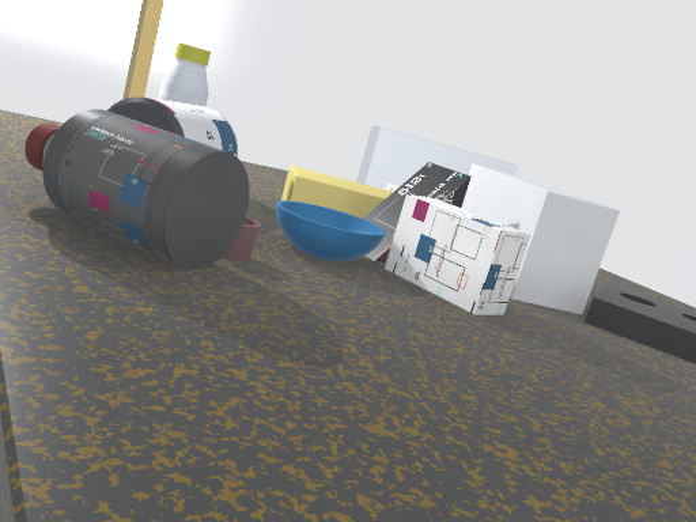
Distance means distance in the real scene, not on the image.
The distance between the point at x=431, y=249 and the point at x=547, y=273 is 11cm.
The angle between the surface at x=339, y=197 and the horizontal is 90 degrees.
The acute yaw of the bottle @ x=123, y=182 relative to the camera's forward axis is 64 degrees.
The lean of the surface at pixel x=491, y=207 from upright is 0 degrees.
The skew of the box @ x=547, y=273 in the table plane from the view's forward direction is 15 degrees.
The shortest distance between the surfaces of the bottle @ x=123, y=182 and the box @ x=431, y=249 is 14cm.
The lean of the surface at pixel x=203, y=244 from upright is 0 degrees.
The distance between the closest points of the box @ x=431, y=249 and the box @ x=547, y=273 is 5cm.
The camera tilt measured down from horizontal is 12 degrees.
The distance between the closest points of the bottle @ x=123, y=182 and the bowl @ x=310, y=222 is 7cm.
